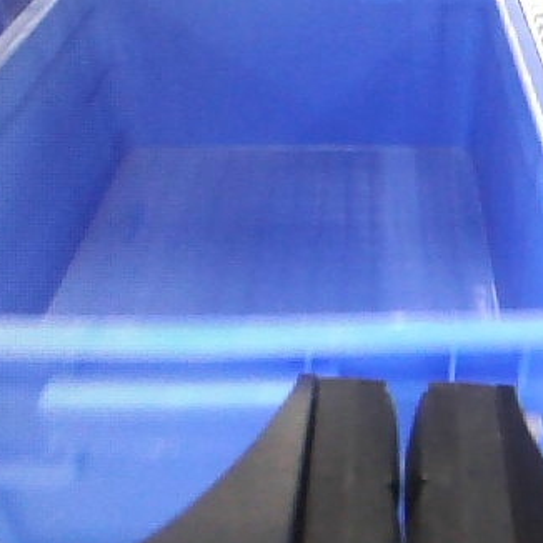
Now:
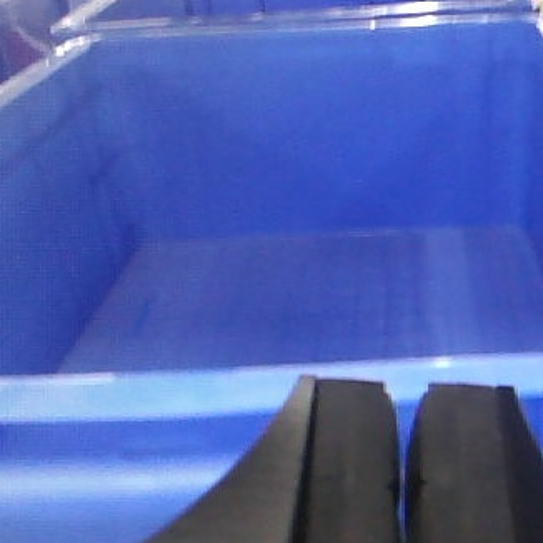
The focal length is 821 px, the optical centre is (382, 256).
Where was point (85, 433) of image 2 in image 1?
[145, 359]
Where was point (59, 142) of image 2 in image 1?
[61, 68]
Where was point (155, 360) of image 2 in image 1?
[151, 261]
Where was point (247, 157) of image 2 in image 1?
[225, 76]
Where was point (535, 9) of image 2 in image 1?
out of view
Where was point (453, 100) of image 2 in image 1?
[412, 34]
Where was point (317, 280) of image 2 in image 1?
[287, 192]
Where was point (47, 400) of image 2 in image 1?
[121, 339]
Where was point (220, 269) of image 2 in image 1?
[202, 177]
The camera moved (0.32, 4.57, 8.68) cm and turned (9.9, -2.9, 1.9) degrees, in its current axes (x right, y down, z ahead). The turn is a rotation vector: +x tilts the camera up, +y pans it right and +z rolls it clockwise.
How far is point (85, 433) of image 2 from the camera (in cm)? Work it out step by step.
Same point in image 1: (145, 359)
Lens distortion: small
Without the rotation = (145, 359) rotated by (-9.9, 2.9, -1.9) degrees = (187, 513)
Disparity in x = 187 - 85 = 102 px
Pixels from centre = 187 - 382 = -195 px
Depth = (focal length · move right - pixels from centre · move ahead) / disparity = (821 · 0.32 - (-195) · 8.68) / 102 = (262.72 - (-1692.6)) / 102 = 1955.32 / 102 = 19.2 cm
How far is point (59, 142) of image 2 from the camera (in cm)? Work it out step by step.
Same point in image 1: (61, 68)
Lens distortion: small
Without the rotation = (61, 68) rotated by (-9.9, 2.9, -1.9) degrees = (111, 225)
Disparity in y = 225 - 142 = 83 px
Pixels from centre = 225 - 256 = -31 px
Depth = (focal length · move down - pixels from centre · move ahead) / disparity = (821 · 4.57 - (-31) · 8.68) / 83 = (3751.97 - (-269.08)) / 83 = 4021.05 / 83 = 48.4 cm
